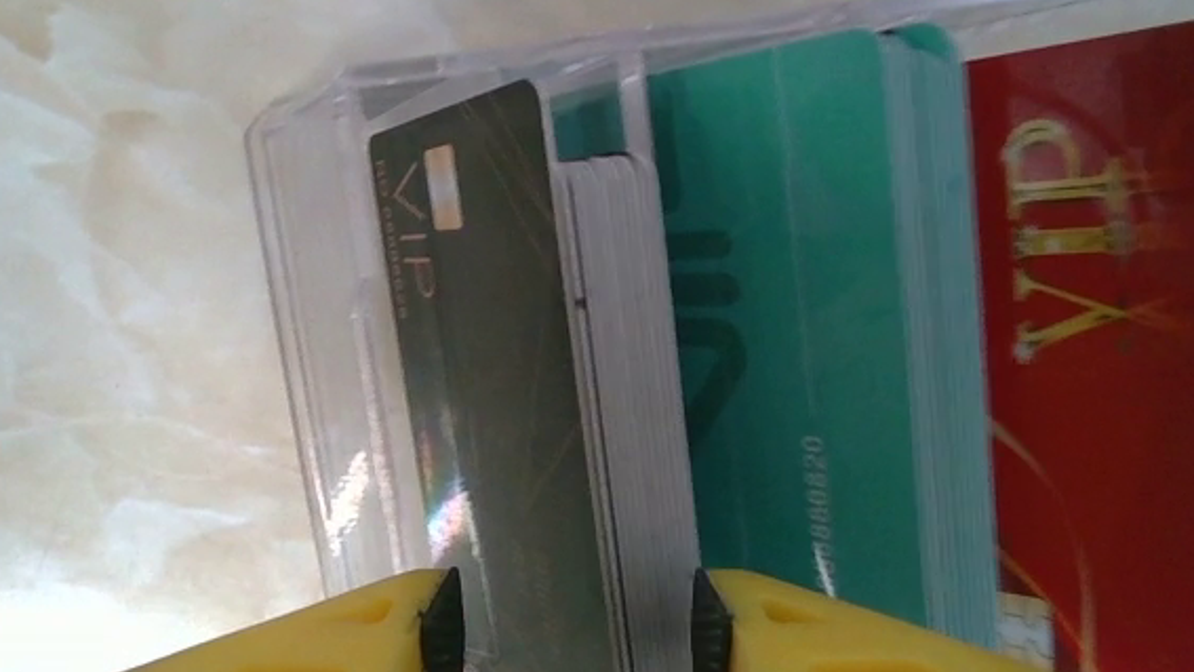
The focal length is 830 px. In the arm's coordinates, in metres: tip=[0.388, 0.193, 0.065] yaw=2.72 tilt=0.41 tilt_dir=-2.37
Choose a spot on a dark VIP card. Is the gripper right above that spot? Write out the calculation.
Dark VIP card: at (487, 525)
Going straight down, the gripper lands at: (580, 610)
Error right in the picture: about -0.010 m
Error up in the picture: about 0.007 m
Picture right, in the arm's axes = (cos(yaw), sin(yaw)) = (cos(2.72), sin(2.72)) = (-0.912, 0.409)
Picture up, in the arm's axes = (-sin(yaw), cos(yaw)) = (-0.409, -0.912)
Move = error right * picture right + error up * picture up = -0.010 * (-0.912, 0.409) + 0.007 * (-0.409, -0.912) = (0.006, -0.010) m
Target = tip + move = (0.388, 0.193) + (0.006, -0.010) = (0.394, 0.183) m
Distance to move = sqrt(0.006^2 + (-0.010)^2) = 0.012 m
Lined up (within 0.02 m)? 0.012 < 0.02, so yes
